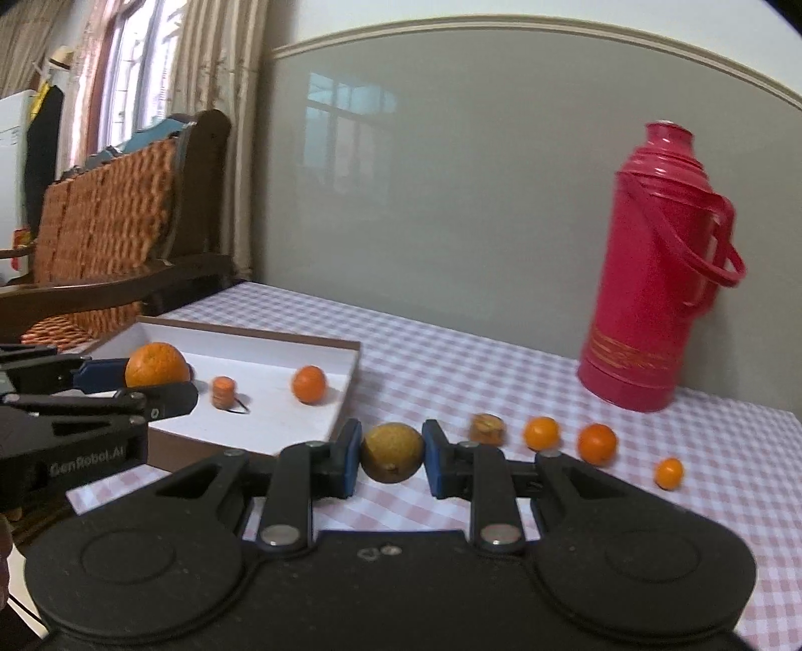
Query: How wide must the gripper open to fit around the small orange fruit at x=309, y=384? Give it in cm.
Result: 3.8 cm
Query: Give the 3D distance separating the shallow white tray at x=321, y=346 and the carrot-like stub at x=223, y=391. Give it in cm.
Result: 12.6 cm
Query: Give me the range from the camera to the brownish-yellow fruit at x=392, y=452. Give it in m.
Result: 0.122 m
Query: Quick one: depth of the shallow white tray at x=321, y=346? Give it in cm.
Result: 42.4 cm
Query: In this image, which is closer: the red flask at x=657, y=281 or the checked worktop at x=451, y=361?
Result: the red flask
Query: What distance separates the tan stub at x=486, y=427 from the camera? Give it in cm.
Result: 32.9 cm
